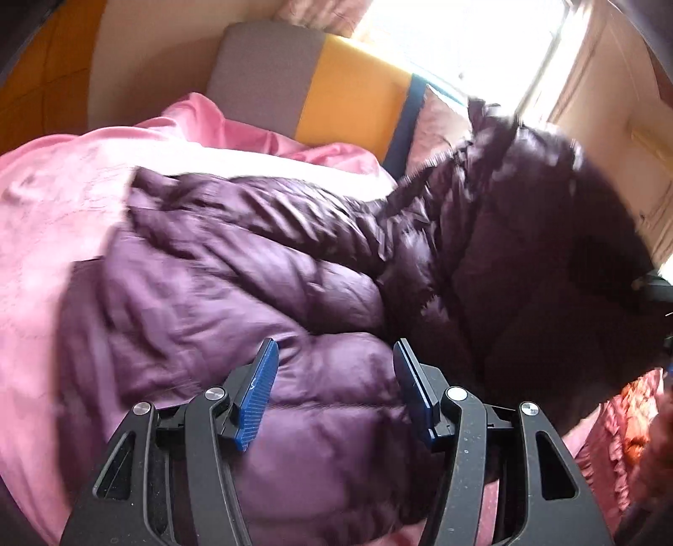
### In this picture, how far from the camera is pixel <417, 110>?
Along the camera's viewing axis, pixel <417, 110> is 0.883 metres out.

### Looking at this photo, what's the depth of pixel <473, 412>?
The photo places pixel <473, 412> at a depth of 0.063 metres.

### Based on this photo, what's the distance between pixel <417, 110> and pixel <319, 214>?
A string stretched from pixel <417, 110> to pixel <319, 214> would measure 1.009 metres.

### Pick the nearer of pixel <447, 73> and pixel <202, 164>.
Checking pixel <447, 73> against pixel <202, 164>, the one with less depth is pixel <202, 164>.

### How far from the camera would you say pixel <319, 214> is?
Pixel <319, 214> sits 0.214 metres from the camera.

